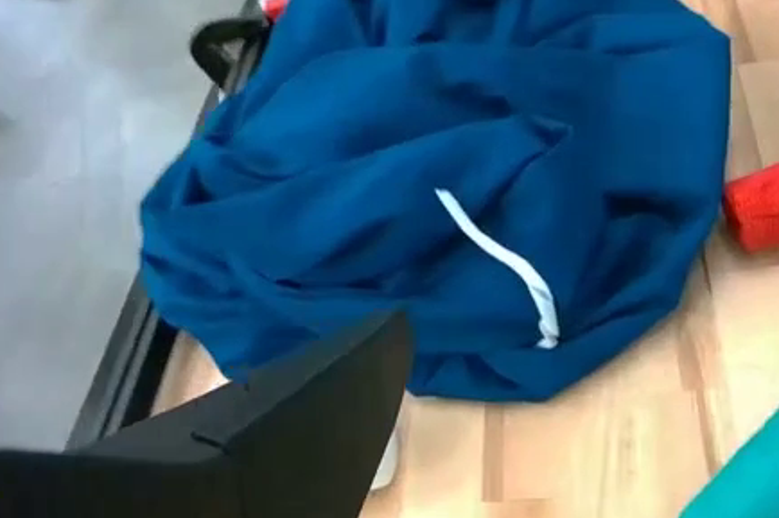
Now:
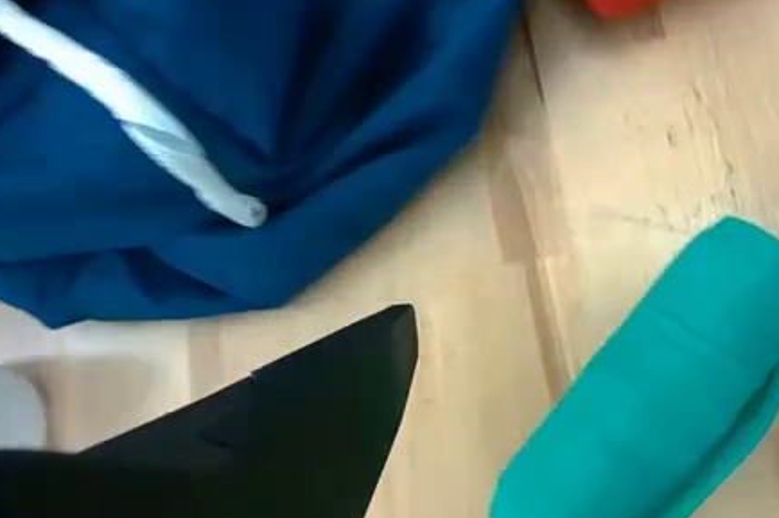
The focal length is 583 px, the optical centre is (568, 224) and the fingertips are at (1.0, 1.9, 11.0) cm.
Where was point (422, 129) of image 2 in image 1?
[643, 305]
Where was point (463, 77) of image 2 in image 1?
[671, 278]
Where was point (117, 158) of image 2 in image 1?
[500, 301]
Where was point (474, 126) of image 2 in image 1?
[674, 305]
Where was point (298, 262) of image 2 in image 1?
[562, 374]
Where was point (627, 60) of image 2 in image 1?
[764, 277]
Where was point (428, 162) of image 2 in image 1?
[643, 324]
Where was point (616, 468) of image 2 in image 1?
[757, 511]
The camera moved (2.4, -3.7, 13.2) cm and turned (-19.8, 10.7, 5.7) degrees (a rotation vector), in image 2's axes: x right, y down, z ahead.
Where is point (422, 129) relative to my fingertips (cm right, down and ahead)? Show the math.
In image 1: (643, 305)
Lens distortion: small
Corrected for the turn = (643, 305) rotated by (19.8, -10.7, -5.7) degrees = (531, 99)
Disparity in x = 531 - 422 = 109 px
Pixels from centre = 531 - 568 = -37 px
Depth = (focal length · move right - pixels from centre · move ahead) / disparity = (583 · 2.4 - (-37) · 13.2) / 109 = (1399.2 - (-488.4)) / 109 = 1887.6 / 109 = 17.3 cm
Right of the camera = (x - centre x) · depth / focal length = (422 - 568) · 17.3 / 583 = -4.3 cm
Down from the camera = (y - centre y) · depth / focal length = (129 - 224) · 17.3 / 583 = -2.8 cm
Offset = (right, down, depth) - fingertips = (-4.3, -2.8, 17.3) - (1.0, 1.9, 11.0) = (-5.3, -4.7, 6.3) cm
If I closed now, would that point be between the fingertips? no
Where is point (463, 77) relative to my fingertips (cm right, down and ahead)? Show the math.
In image 1: (671, 278)
Lens distortion: small
Corrected for the turn = (671, 278) rotated by (19.8, -10.7, -5.7) degrees = (556, 68)
Disparity in x = 556 - 463 = 93 px
Pixels from centre = 556 - 568 = -12 px
Depth = (focal length · move right - pixels from centre · move ahead) / disparity = (583 · 2.4 - (-12) · 13.2) / 93 = (1399.2 - (-158.4)) / 93 = 1557.6 / 93 = 16.7 cm
Right of the camera = (x - centre x) · depth / focal length = (463 - 568) · 16.7 / 583 = -3.0 cm
Down from the camera = (y - centre y) · depth / focal length = (77 - 224) · 16.7 / 583 = -4.2 cm
Offset = (right, down, depth) - fingertips = (-3.0, -4.2, 16.7) - (1.0, 1.9, 11.0) = (-4.0, -6.1, 5.7) cm
If I closed now, would that point be between the fingertips? no
